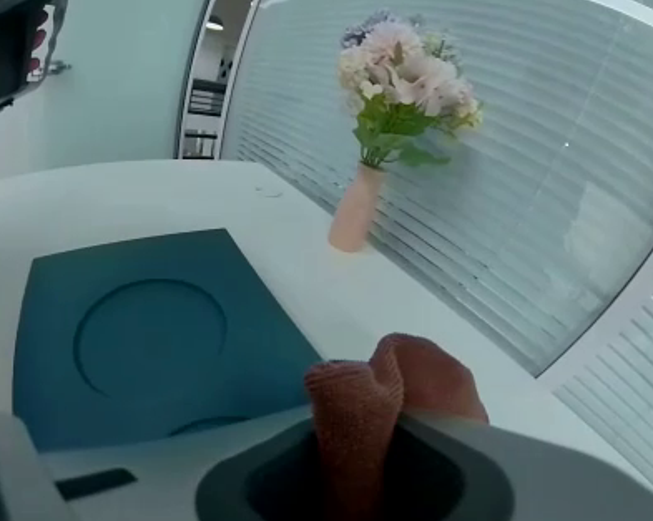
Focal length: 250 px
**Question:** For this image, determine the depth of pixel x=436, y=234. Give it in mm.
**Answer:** 362 mm.

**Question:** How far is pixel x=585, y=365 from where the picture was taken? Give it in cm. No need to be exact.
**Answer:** 20 cm from the camera.

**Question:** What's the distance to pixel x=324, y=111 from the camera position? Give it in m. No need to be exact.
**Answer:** Roughly 0.50 m.

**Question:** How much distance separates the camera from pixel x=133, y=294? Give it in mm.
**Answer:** Looks like 132 mm.

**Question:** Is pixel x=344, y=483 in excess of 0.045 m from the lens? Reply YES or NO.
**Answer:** YES

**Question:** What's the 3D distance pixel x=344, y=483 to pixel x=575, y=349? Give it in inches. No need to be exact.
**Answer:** My estimate is 13 in.

